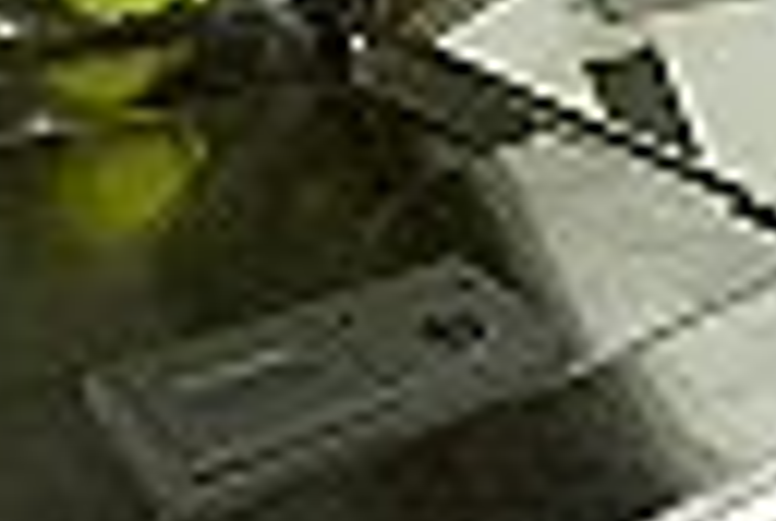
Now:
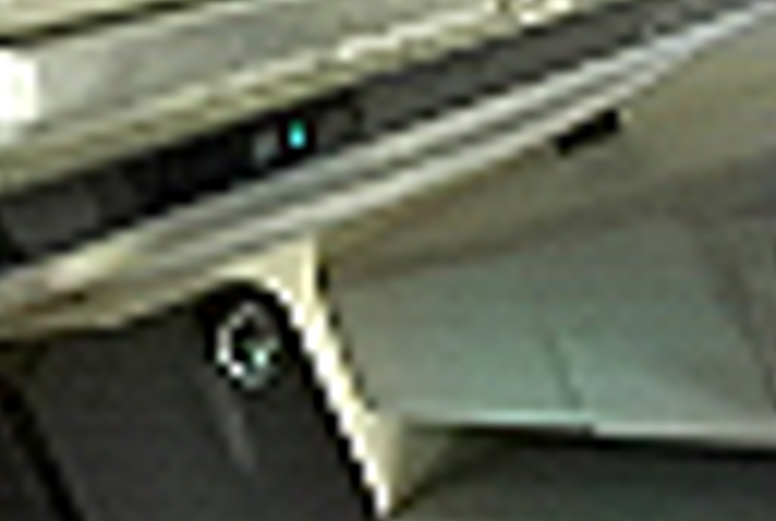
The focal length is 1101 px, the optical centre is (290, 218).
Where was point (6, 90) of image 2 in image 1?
out of view
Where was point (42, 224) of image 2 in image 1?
out of view
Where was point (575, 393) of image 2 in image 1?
out of view
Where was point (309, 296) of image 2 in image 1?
out of view
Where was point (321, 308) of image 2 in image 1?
out of view
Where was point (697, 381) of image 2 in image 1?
out of view
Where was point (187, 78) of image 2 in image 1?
out of view
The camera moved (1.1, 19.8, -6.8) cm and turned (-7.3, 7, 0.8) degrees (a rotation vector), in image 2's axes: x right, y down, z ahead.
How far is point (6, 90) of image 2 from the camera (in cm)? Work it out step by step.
Match in image 1: out of view, so can't triangulate
Depth by eye: about 34.5 cm
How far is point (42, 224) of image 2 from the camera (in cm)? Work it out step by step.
Match in image 1: out of view, so can't triangulate
Depth by eye: about 35.0 cm
